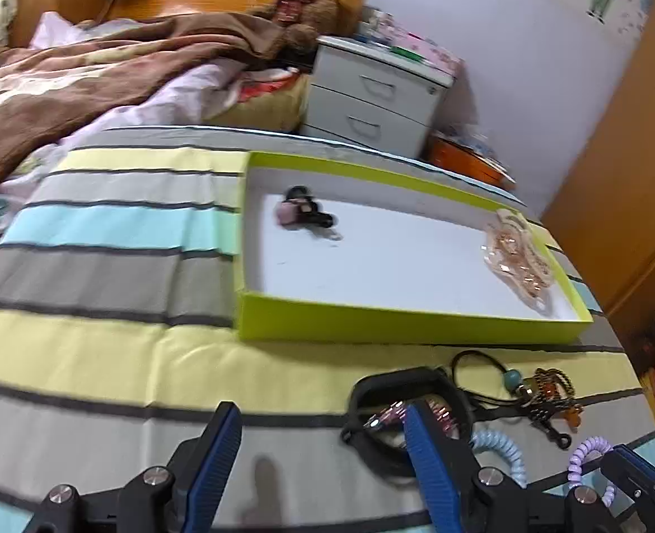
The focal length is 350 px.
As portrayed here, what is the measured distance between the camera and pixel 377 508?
122mm

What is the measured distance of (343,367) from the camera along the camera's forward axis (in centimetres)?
17.3

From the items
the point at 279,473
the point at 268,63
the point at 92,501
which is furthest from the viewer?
the point at 268,63

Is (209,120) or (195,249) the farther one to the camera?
(209,120)

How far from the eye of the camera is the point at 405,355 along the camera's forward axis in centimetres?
18.9

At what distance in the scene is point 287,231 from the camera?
0.239 m

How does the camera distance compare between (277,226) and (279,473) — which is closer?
(279,473)

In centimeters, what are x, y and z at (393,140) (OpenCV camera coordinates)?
(20.3, -39.3, 100.9)

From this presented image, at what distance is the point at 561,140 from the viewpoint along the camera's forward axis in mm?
1151

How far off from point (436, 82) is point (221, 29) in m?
0.666

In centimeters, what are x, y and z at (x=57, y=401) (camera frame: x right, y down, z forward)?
(-12.5, 5.7, 11.4)

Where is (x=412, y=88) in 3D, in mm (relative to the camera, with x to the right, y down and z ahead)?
(246, -526, 893)

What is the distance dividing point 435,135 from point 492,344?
119.0 centimetres

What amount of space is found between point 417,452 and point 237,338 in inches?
4.24

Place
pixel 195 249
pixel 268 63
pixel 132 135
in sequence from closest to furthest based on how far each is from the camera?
pixel 195 249 → pixel 132 135 → pixel 268 63

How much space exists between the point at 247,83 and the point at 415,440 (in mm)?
976

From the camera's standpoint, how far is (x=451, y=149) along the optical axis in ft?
3.829

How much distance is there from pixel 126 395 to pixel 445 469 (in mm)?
134

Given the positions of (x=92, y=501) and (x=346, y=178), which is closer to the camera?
(x=92, y=501)

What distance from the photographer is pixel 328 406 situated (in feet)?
0.507

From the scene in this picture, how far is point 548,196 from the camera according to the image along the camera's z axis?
4.270 feet

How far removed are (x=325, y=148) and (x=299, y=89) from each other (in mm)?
760

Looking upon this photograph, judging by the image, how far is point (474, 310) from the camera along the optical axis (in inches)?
9.25
